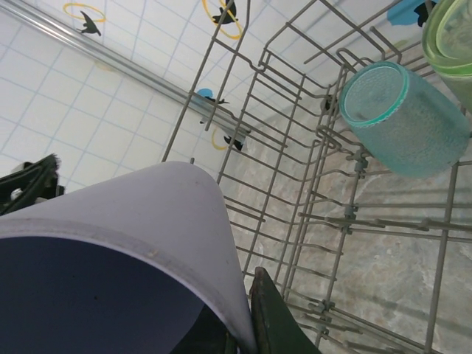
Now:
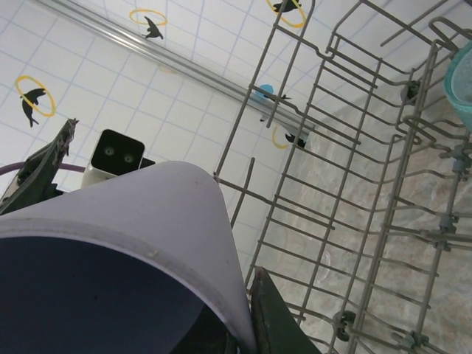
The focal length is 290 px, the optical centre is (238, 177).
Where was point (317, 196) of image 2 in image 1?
[252, 194]
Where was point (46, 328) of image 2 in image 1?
on the gripper
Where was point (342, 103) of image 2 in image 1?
[272, 111]
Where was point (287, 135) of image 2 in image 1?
[225, 137]
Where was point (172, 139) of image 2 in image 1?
[110, 138]
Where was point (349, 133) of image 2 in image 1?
[279, 138]
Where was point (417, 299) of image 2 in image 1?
[328, 274]
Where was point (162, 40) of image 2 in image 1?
[100, 37]
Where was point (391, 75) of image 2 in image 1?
[313, 89]
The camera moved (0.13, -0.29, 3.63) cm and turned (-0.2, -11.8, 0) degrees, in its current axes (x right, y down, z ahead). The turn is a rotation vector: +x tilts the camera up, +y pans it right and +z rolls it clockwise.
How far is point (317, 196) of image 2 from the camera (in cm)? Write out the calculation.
Same point in image 1: (252, 194)
Lens distortion: small
With the camera's turn undone = (252, 194) rotated by (0.2, 11.8, 0) degrees = (313, 194)
Disparity in x = 313 - 317 = -4 px, too small to triangulate
Depth by eye ~ 60.2 cm
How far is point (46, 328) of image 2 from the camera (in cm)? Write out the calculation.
Same point in image 1: it moves with the camera, so can't triangulate
Depth by eye ~ 9.6 cm
